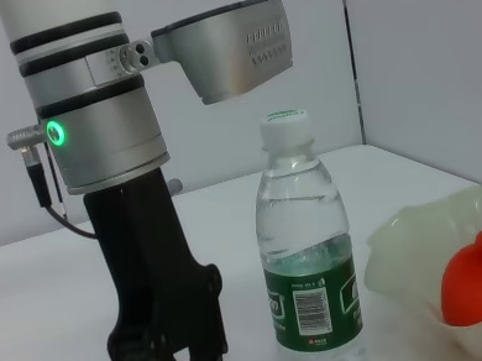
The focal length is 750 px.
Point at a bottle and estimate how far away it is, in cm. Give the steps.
Position in the image: (300, 214)
Endpoints: (261, 255), (350, 241)
Size in pixels = sqrt((350 - 261)^2 + (255 - 241)^2) = 90 px
Physical size ≈ 5.8 cm
Depth = focal length * physical size / size in pixels = 750 * 5.8 / 90 = 48.3 cm
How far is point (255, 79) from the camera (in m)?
0.391
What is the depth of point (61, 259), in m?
0.794
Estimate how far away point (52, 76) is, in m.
0.375
